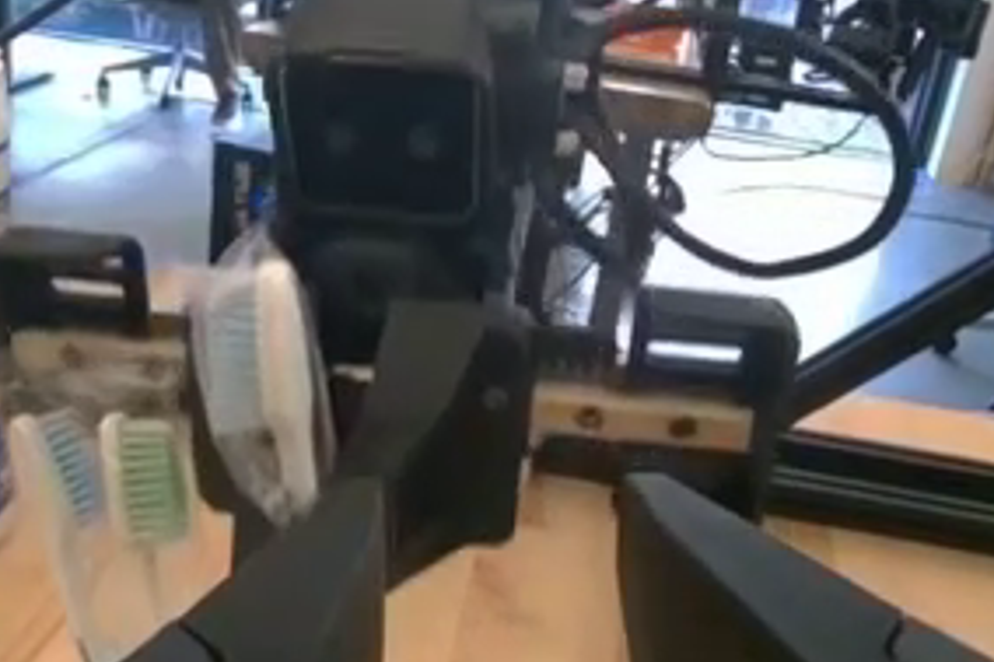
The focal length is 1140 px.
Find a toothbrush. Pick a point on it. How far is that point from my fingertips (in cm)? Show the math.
Where the fingertips would meet: at (514, 521), depth: about 11.0 cm
Toothbrush: at (250, 334), depth: about 19.6 cm
Ahead = object depth - fingertip depth = 19.6 - 11.0 = 8.6 cm
Right of the fingertips: about -3.8 cm
Down from the fingertips: about -1.7 cm
Straight-line distance = sqrt(ahead^2 + right^2 + down^2) = sqrt(8.6^2 + (-3.8)^2 + (-1.7)^2) = 9.6 cm
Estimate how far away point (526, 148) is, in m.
0.262
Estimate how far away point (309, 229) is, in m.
0.268
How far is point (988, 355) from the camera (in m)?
3.134
